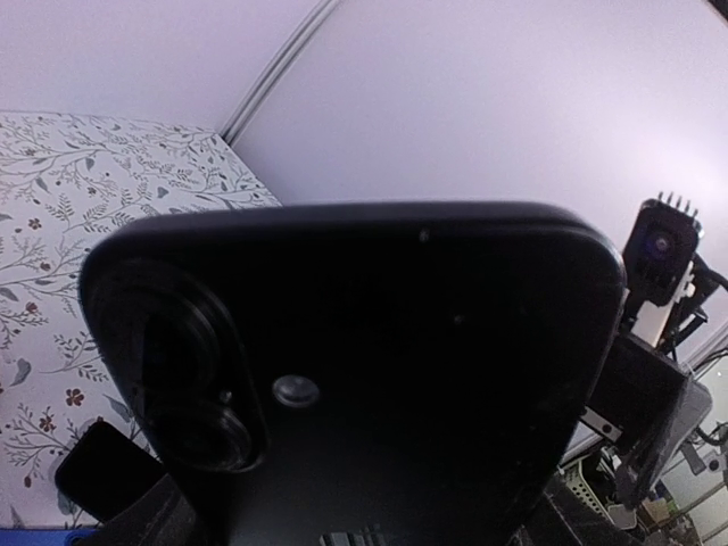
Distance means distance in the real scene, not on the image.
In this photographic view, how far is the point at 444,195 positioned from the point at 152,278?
68.5cm

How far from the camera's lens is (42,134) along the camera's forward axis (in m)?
0.388

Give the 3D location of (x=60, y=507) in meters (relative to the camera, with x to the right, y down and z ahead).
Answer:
(-0.207, 0.166, 0.176)

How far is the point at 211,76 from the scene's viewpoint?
0.650 meters

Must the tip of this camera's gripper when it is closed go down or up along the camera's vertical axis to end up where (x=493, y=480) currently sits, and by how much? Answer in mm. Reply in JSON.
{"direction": "up", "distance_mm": 18}

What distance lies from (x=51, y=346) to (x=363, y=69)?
691mm

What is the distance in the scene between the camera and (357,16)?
2.230ft

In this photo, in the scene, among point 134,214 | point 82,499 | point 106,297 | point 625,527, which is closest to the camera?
point 106,297

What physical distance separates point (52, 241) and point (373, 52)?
640mm

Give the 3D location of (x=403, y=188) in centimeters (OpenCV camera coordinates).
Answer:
(8.0, -14.8, 71.3)

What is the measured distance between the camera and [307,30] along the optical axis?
27.81 inches

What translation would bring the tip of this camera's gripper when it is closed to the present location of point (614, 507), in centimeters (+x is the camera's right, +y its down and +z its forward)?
(59.3, 50.9, 55.5)

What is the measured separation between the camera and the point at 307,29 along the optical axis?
705 millimetres

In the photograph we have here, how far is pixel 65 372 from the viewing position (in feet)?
0.817

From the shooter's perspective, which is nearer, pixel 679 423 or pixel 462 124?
pixel 679 423

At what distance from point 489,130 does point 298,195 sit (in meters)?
0.404

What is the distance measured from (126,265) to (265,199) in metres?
0.716

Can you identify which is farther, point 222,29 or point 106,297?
point 222,29

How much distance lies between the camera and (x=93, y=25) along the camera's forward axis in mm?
381

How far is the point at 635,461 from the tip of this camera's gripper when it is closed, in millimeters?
151

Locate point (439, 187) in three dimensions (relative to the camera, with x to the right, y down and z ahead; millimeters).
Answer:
(145, -146, 688)

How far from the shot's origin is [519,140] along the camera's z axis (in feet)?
2.038

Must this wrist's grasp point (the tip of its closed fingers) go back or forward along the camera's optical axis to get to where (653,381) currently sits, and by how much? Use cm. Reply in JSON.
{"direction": "forward", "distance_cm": 6.5}

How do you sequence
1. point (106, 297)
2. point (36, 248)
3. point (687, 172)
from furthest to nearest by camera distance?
point (687, 172), point (36, 248), point (106, 297)

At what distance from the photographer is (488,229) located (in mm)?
36

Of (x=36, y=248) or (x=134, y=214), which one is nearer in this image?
(x=36, y=248)

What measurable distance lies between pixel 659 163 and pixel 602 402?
0.579 meters
